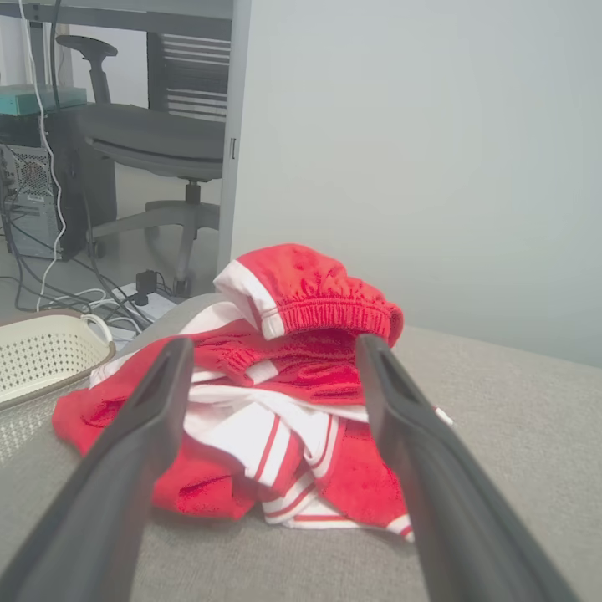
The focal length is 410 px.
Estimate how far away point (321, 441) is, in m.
0.24
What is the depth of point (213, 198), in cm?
142.0
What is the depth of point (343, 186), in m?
0.67
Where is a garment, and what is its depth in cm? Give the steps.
Position in the image: (281, 393)
Opposite edges: (228, 518), (259, 249)
Span in the image = √((259 − 228)² + (518 − 249)²) = 271 px
True span ≈ 15.3 cm
Depth = focal length × true span ÷ span in the image = 410 × 15.3 ÷ 271 = 23.1 cm
